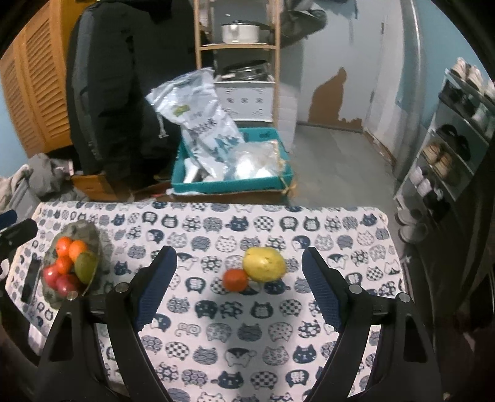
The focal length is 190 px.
- estimated width of the yellow-green fruit @ (x=263, y=264): 2.9 inches
- the yellow-green fruit @ (x=263, y=264) distance from viewpoint: 11.7 inches
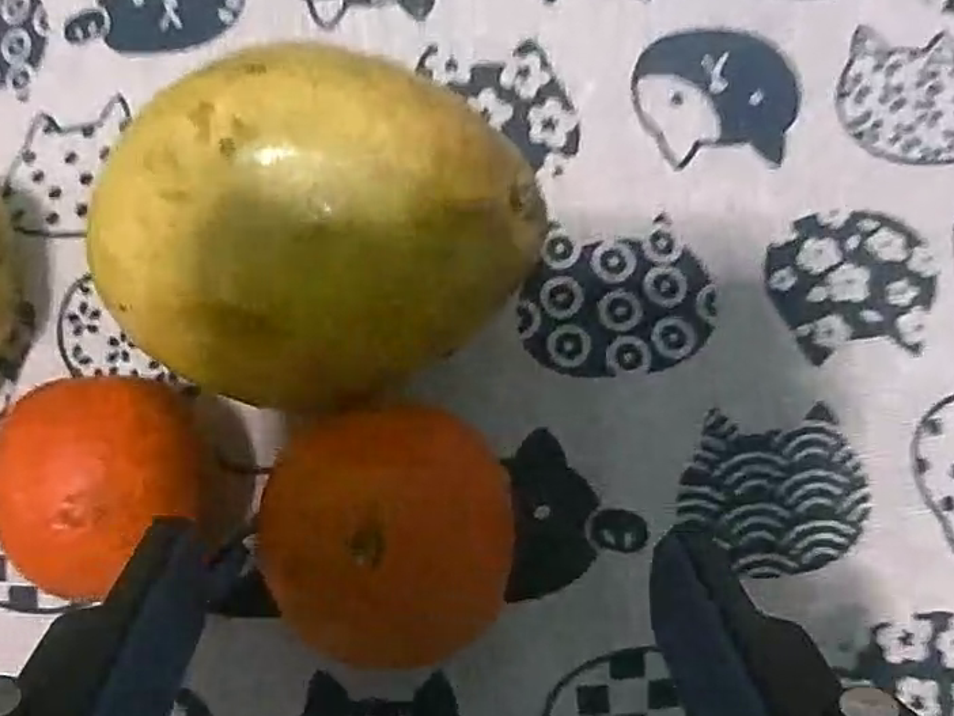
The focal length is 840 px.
- estimated width of the yellow fruit @ (x=302, y=224): 2.5 inches
- the orange @ (x=385, y=506) distance from viewpoint: 4.9 inches
